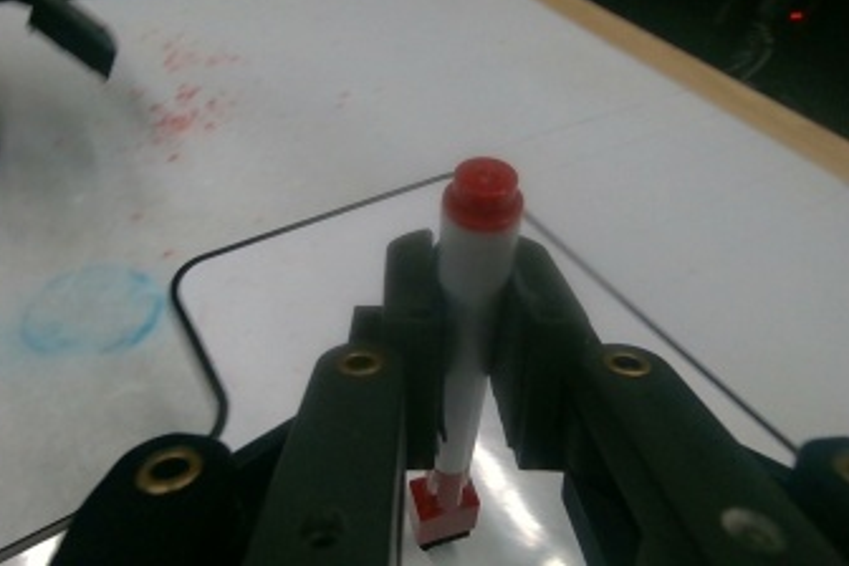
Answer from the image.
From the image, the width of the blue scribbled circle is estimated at 5 centimeters.
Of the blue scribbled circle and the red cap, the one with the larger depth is the blue scribbled circle.
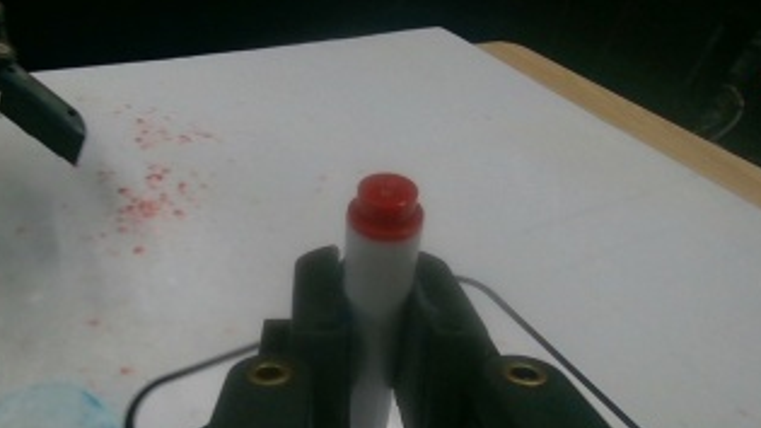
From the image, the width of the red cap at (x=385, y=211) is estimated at 1 centimeter.
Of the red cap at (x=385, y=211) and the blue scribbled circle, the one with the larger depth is the blue scribbled circle.
